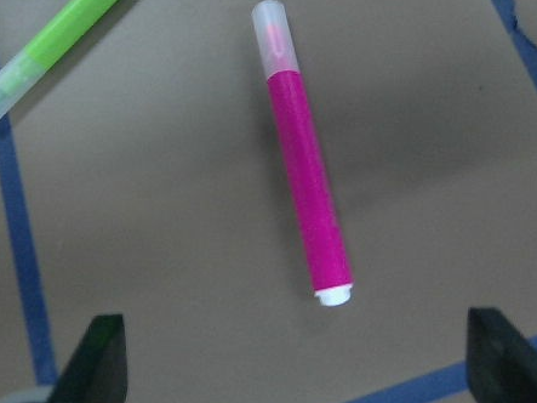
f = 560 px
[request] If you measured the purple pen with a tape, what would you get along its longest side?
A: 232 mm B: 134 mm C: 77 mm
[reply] B
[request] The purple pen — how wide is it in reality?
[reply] 15 mm.
